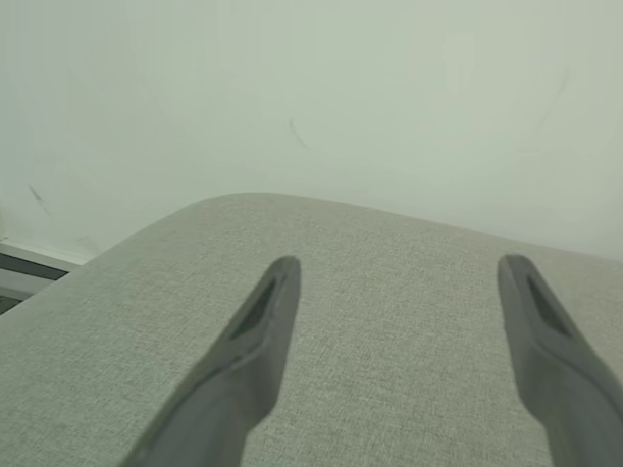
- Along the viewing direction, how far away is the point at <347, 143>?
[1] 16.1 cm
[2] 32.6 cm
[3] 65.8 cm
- [3]
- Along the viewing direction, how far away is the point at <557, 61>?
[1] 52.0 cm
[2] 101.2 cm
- [1]
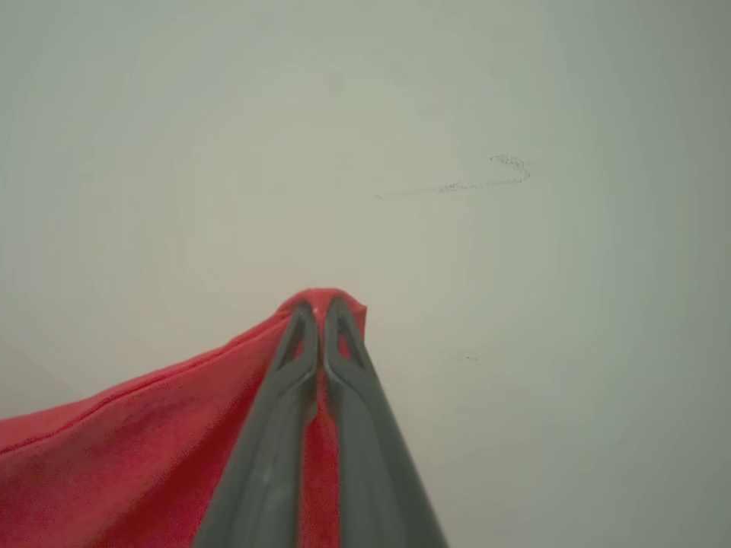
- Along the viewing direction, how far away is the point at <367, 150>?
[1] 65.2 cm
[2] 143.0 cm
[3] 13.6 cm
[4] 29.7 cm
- [4]
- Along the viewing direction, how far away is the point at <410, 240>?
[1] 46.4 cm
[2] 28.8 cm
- [2]
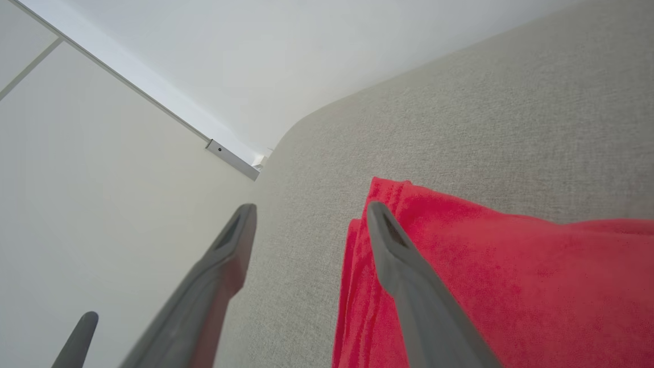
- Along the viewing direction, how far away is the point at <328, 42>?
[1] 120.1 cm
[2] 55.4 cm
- [2]
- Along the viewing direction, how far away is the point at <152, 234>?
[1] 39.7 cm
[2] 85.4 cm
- [2]
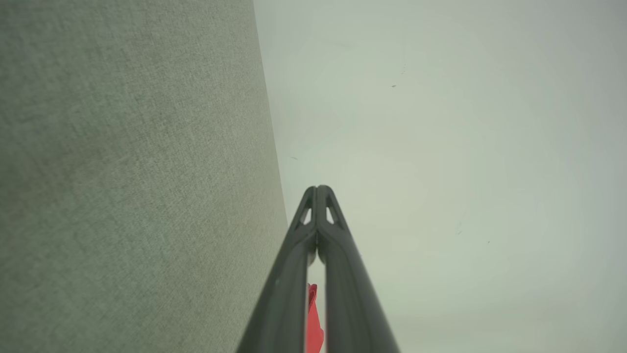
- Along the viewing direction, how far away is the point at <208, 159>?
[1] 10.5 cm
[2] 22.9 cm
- [2]
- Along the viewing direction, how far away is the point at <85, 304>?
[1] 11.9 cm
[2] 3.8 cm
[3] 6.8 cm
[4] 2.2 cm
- [1]
